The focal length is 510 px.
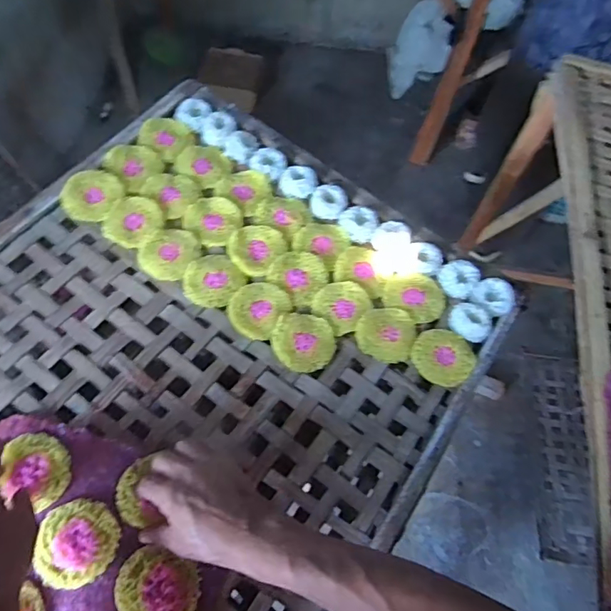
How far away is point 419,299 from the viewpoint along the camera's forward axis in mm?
676

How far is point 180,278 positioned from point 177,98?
312 mm

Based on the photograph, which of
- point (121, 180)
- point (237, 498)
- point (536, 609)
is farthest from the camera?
point (536, 609)

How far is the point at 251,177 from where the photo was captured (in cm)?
73.4

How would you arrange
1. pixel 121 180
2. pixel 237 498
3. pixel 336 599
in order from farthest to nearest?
pixel 121 180
pixel 237 498
pixel 336 599

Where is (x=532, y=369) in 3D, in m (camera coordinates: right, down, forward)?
(0.604, 0.182, 1.401)

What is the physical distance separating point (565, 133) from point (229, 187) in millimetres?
503

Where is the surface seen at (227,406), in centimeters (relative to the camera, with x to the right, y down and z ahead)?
(-9.1, 11.8, 56.5)

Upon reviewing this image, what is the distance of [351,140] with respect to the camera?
7.771 feet

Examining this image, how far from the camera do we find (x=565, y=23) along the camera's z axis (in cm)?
136.7

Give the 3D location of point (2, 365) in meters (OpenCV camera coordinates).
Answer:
(-0.344, 0.069, 0.547)

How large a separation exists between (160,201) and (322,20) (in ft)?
6.87

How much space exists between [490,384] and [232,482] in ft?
4.29

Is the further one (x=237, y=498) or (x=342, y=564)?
(x=237, y=498)

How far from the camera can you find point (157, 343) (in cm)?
59.8

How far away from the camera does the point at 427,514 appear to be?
1.36 meters

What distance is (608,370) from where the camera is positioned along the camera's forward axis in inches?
22.06

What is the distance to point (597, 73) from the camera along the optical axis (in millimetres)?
867

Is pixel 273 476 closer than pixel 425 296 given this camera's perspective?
Yes

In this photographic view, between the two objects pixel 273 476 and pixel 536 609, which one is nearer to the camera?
pixel 273 476

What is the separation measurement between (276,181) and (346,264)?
166mm

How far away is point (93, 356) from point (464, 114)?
194.6cm

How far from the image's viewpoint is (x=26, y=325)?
578 millimetres
